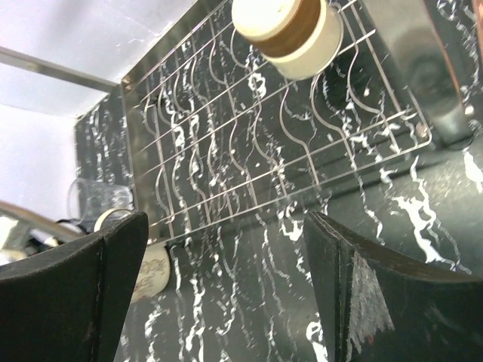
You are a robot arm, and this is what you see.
How far ahead along the tool axis is the dish rack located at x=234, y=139 from the TCP in centimeters? Round it. Format: JSON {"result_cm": 23}
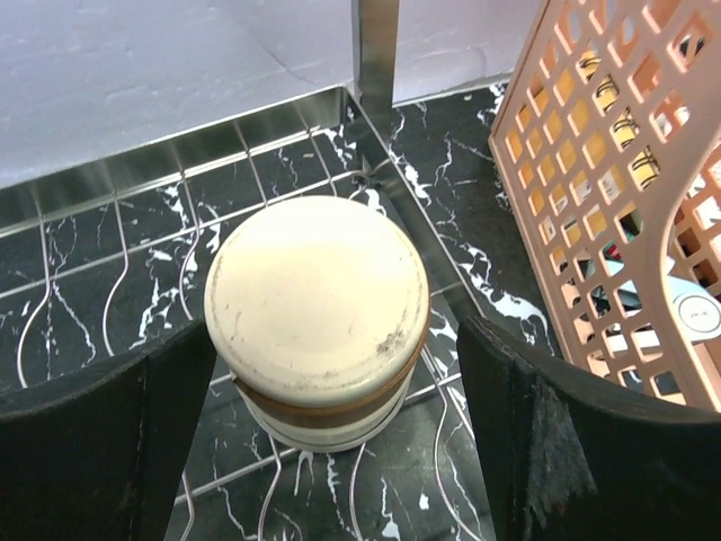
How far ahead along the tool axis is the dish rack located at x=169, y=163 from the TCP in centimeters? Round it. Format: JSON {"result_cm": 12}
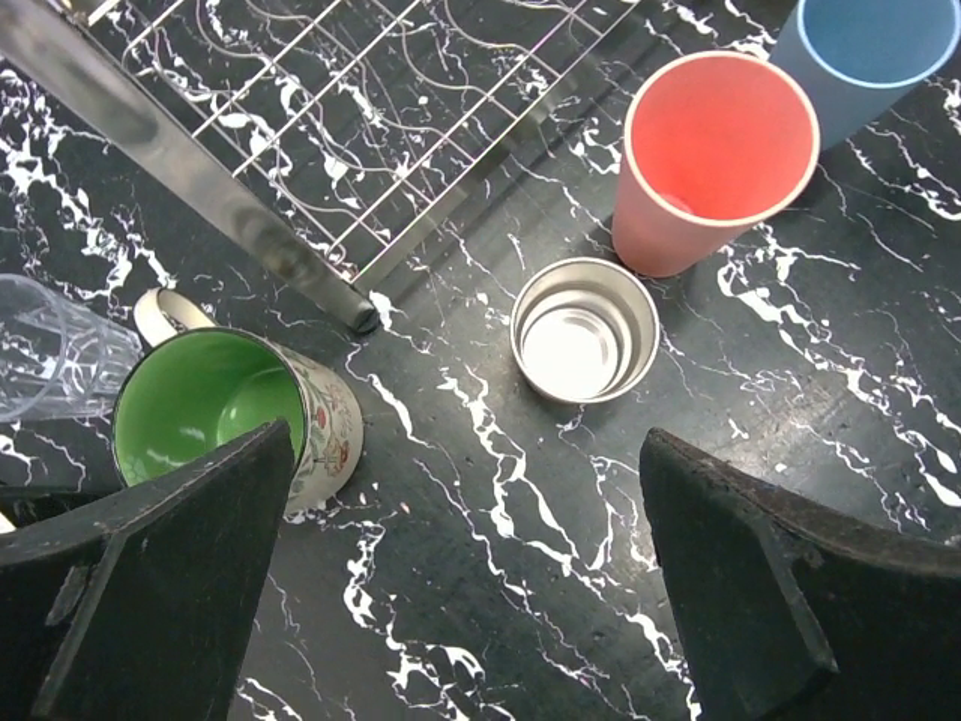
How far ahead along the tool axis is the green mug from the TCP in centimeters? Round it. Format: JSON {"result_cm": 14}
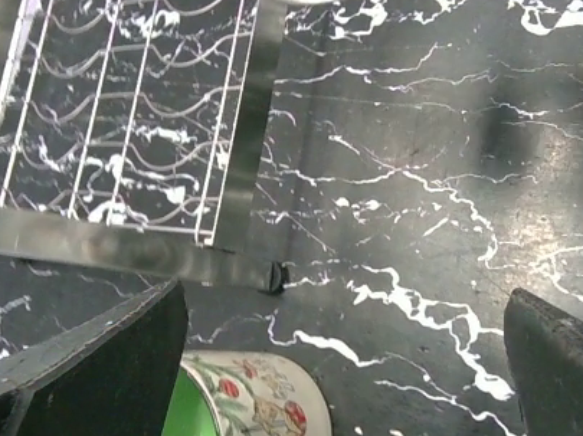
How far ahead along the tool axis is the dish rack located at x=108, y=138 from the TCP in centimeters? Round it. Format: JSON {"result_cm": 29}
